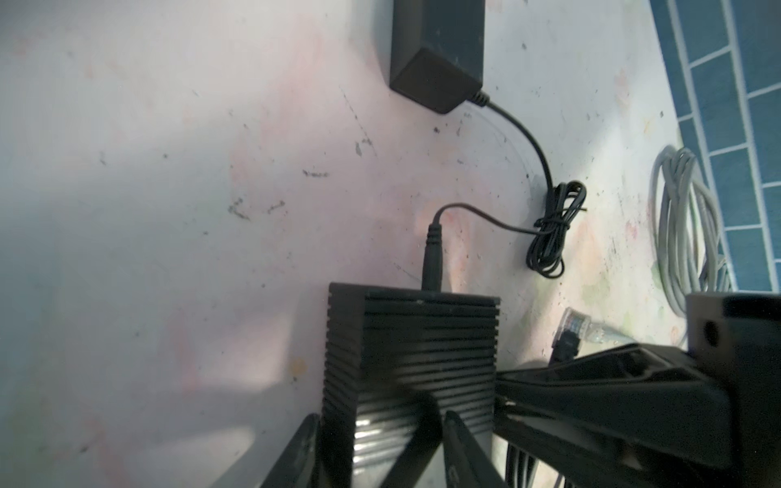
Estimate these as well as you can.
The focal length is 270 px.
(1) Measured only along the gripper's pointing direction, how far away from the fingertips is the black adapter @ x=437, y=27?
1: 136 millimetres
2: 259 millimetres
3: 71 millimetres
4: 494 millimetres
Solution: 3
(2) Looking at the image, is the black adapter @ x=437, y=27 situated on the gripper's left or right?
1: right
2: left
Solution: 1
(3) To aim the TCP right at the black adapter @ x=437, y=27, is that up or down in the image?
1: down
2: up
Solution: 2
